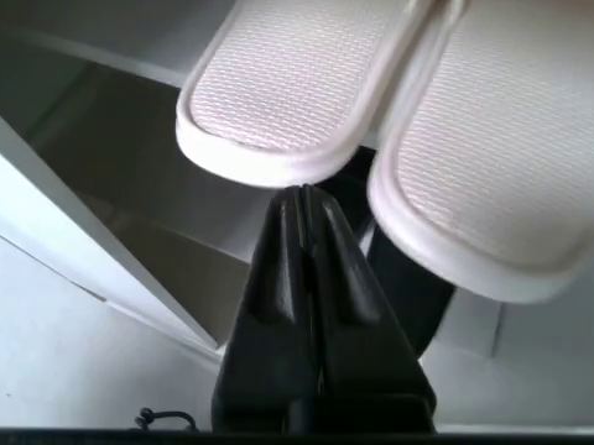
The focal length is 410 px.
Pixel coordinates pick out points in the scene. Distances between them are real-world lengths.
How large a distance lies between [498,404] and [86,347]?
70.4 cm

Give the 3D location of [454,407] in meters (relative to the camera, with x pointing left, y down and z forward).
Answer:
(-0.241, 0.284, 0.631)

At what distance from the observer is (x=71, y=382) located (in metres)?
0.702

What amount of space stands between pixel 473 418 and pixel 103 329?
642mm

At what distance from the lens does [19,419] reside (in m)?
0.686

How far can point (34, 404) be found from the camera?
69.2cm

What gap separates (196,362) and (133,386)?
11.9cm

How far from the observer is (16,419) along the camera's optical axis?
0.686 metres

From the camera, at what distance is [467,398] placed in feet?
2.072

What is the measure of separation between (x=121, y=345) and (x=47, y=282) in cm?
22.6

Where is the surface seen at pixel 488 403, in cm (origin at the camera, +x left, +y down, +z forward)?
(-28.8, 27.5, 62.5)

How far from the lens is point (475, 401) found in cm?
62.8

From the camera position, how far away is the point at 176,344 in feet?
2.320

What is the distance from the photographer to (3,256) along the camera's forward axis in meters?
0.818

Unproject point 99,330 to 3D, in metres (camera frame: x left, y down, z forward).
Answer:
(0.368, 0.201, 0.725)

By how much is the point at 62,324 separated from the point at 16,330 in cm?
9.5

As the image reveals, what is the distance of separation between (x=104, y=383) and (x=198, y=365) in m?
0.175

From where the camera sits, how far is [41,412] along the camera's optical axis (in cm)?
68.8
